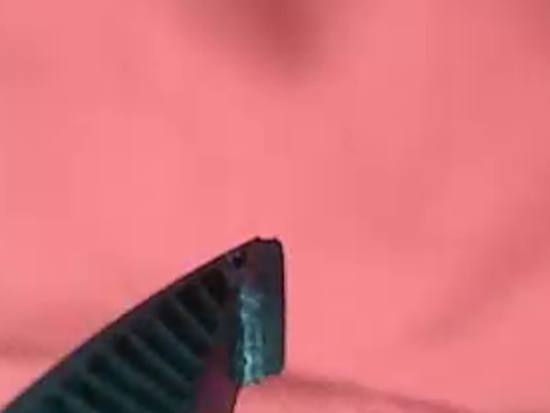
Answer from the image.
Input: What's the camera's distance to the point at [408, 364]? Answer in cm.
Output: Somewhere near 18.7 centimeters.
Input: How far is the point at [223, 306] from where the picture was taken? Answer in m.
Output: It's about 0.119 meters away.
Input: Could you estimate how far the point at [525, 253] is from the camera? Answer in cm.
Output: About 17.1 centimeters from the camera.
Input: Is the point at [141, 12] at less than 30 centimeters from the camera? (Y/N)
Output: Y
